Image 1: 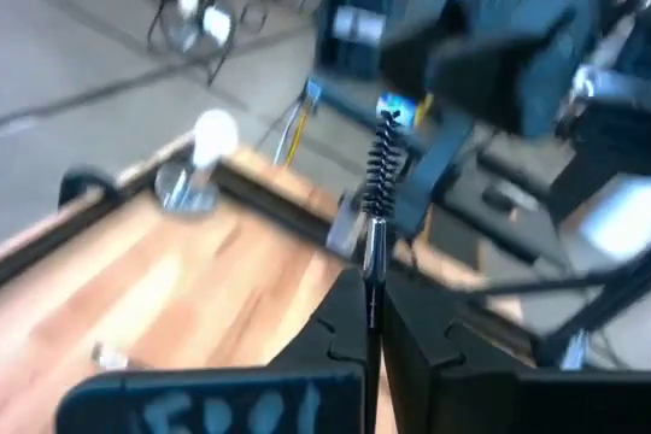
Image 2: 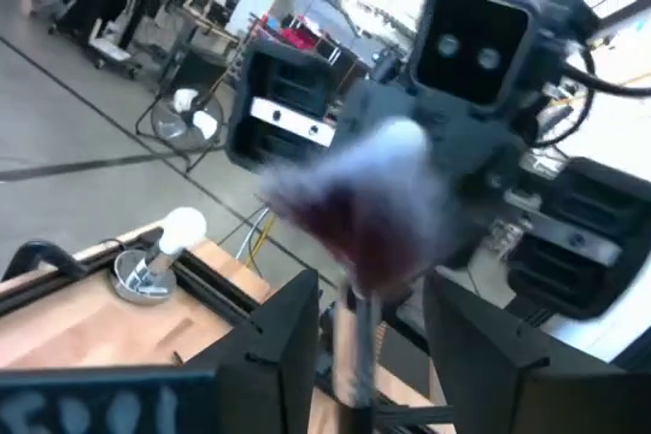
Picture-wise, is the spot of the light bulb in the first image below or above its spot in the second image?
above
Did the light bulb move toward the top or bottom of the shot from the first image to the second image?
bottom
